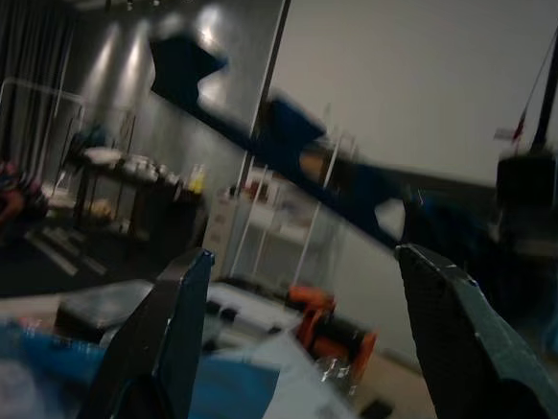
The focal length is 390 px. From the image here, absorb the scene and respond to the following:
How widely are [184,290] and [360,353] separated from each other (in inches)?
20.39

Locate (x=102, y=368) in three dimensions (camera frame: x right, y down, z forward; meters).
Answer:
(-0.031, 0.028, 0.068)

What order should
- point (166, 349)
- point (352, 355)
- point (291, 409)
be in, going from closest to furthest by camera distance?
1. point (166, 349)
2. point (291, 409)
3. point (352, 355)

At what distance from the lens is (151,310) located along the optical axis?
7.6 centimetres

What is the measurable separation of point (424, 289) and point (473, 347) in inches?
0.79

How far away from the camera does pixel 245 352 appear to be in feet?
1.288

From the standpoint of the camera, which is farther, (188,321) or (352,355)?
(352,355)

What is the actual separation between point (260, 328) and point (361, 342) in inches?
5.82

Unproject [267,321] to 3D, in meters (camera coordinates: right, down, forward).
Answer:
(-0.017, 0.169, 0.591)

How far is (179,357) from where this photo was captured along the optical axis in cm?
7.6

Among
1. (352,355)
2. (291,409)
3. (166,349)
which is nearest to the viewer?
(166,349)

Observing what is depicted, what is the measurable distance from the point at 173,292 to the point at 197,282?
0.012 m

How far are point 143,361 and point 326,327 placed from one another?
541mm

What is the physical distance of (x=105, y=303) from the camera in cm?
49.5

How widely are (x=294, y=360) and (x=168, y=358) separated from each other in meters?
0.350

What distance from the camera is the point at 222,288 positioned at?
0.701 m

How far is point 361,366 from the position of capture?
21.81 inches

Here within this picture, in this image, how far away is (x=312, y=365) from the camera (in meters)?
0.394

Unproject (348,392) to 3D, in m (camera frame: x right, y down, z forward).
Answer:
(0.091, 0.239, 0.510)

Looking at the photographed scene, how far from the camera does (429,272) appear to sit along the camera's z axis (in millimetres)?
87

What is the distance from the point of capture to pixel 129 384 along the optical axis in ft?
0.209

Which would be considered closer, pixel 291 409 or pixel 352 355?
pixel 291 409
